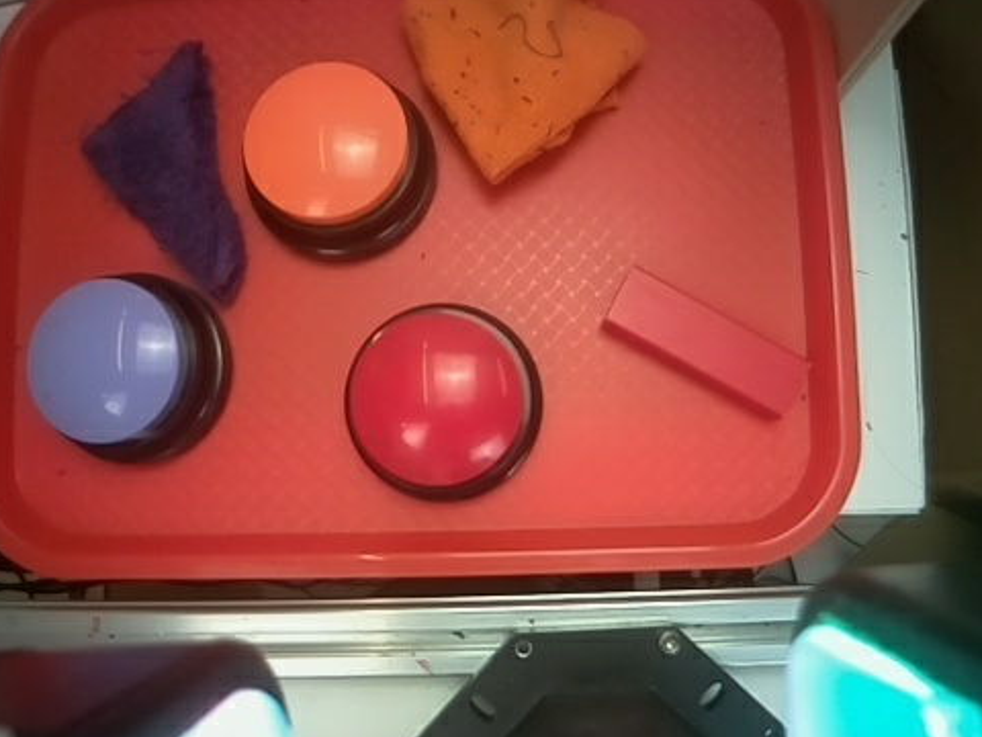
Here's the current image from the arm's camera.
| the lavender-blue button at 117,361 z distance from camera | 285 millimeters. |
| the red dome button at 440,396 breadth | 85 millimeters. |
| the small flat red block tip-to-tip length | 94 millimeters. |
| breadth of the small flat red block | 30 millimeters. |
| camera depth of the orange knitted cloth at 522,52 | 300 millimeters. |
